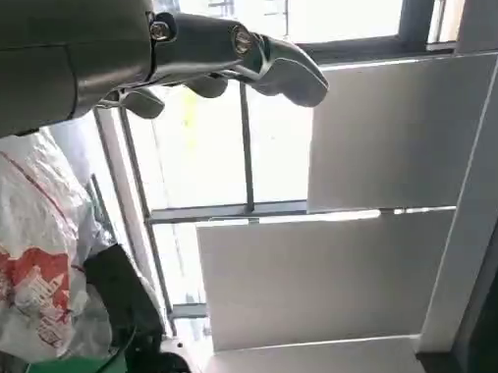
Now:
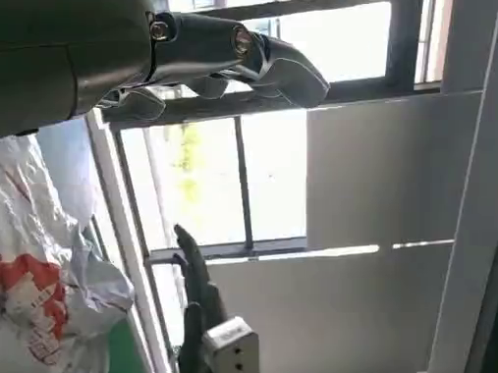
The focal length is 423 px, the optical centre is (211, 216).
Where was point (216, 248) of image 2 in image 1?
[217, 209]
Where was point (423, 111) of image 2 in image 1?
[435, 73]
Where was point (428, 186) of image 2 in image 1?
[434, 151]
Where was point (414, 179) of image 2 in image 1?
[420, 144]
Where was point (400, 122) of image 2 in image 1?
[410, 84]
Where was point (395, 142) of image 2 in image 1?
[403, 106]
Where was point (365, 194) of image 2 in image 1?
[370, 159]
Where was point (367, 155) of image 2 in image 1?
[374, 118]
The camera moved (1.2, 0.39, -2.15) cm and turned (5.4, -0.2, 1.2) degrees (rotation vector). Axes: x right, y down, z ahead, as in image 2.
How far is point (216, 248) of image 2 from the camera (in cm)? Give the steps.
Same point in image 1: (217, 209)
Lens distortion: small
Corrected for the turn = (217, 209) rotated by (-5.4, 0.2, -1.2) degrees = (219, 249)
Parallax in x = 219 - 216 = 3 px, too small to triangulate
Depth by eye ≈ 234.5 cm
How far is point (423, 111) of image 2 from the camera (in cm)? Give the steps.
Same point in image 1: (435, 73)
Lens distortion: small
Corrected for the turn = (435, 73) rotated by (-5.4, 0.2, -1.2) degrees = (428, 111)
Parallax in x = 428 - 423 = 5 px, too small to triangulate
Depth by eye ≈ 193.5 cm
